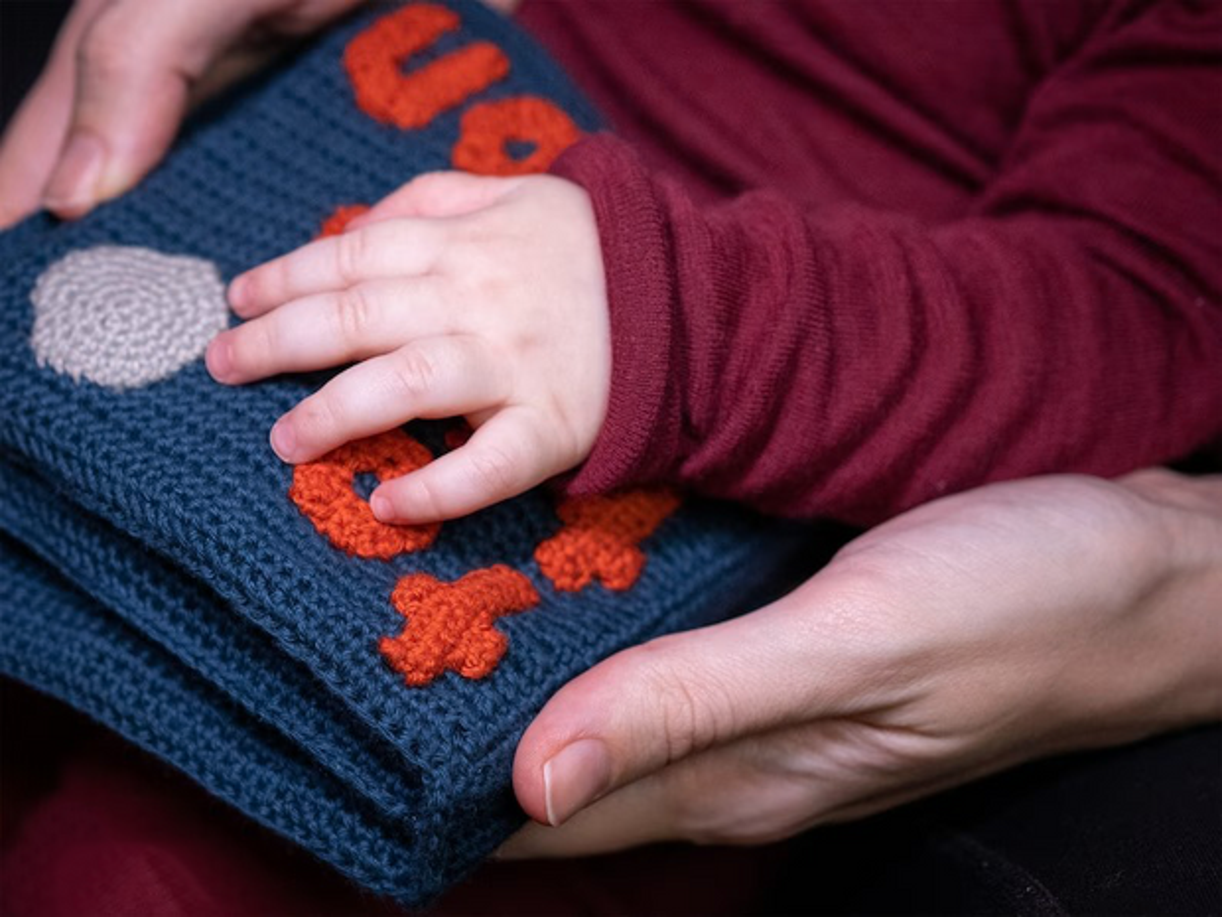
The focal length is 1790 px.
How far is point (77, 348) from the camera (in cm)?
40.0
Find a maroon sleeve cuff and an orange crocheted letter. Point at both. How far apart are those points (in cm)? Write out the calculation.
Maroon sleeve cuff: pixel (631, 320), depth ≈ 40.5 cm
Orange crocheted letter: pixel (454, 624), depth ≈ 38.2 cm
Offset in the image plane ≈ 7.7 cm
Depth offset = 40.5 - 38.2 = 2.3 cm
Distance = √(offset in the image plane² + depth offset²) = √(7.7² + 2.3²) = 8.0 cm
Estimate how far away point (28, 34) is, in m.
0.57
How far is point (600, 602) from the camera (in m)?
0.42
